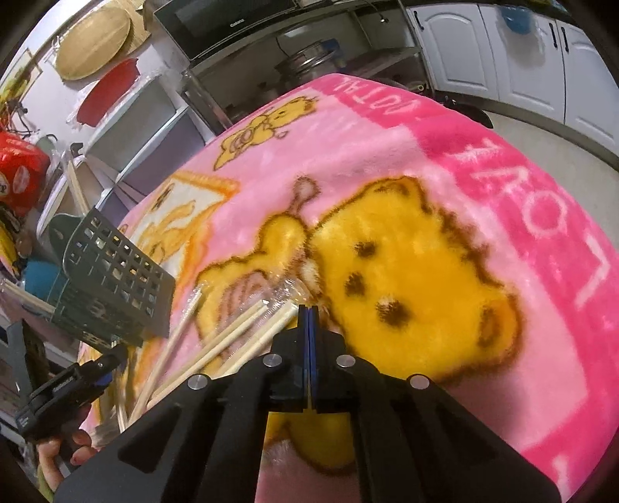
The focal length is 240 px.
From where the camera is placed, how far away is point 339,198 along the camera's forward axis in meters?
0.172

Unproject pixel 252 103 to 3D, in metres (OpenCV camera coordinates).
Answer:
(-0.233, -0.640, 0.846)

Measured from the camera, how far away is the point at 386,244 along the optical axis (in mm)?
133

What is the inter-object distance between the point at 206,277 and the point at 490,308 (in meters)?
0.210

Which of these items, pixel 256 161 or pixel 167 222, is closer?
pixel 256 161

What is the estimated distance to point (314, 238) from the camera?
16.2cm

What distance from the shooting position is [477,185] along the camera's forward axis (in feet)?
0.397

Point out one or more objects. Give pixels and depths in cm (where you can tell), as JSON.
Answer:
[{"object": "red bowl", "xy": [104, 97]}, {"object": "blanket", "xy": [445, 201], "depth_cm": 12.8}]

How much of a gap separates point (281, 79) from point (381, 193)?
93.5 centimetres

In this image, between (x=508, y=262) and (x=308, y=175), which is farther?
(x=308, y=175)

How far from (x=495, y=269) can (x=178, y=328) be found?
0.230m

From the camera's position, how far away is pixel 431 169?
0.469 feet

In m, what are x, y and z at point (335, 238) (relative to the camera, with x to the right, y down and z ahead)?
(0.018, -0.010, 0.153)

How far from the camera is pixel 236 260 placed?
0.624ft

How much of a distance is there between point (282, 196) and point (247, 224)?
0.138 ft

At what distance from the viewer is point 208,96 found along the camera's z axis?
1.770ft

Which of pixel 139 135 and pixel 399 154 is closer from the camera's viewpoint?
pixel 399 154

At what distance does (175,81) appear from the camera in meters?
0.508
